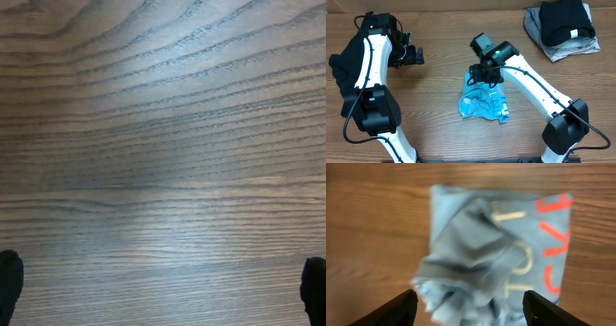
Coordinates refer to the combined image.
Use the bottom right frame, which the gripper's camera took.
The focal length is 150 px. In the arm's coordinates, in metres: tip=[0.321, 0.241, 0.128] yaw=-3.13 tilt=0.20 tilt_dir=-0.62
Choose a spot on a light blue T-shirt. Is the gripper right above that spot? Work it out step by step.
Light blue T-shirt: at (498, 240)
Where the gripper would land: (482, 250)
Offset right in the image ≈ 0.019 m
Offset up in the image ≈ 0.012 m
Image right, in the arm's axes = (cos(yaw), sin(yaw)) = (cos(-3.13), sin(-3.13)) = (-1.000, -0.012)
Image up, in the arm's axes = (-sin(yaw), cos(yaw)) = (0.012, -1.000)
Move = offset right × image right + offset up × image up = 0.019 × (-1.000, -0.012) + 0.012 × (0.012, -1.000) = (-0.019, -0.012) m
Target = tip + move = (0.321, 0.241) + (-0.019, -0.012) = (0.302, 0.229) m
Distance to move = √((-0.019)² + (-0.012)²) = 0.022 m
Lined up (within 0.02 m)? 0.022 ≥ 0.02, so no
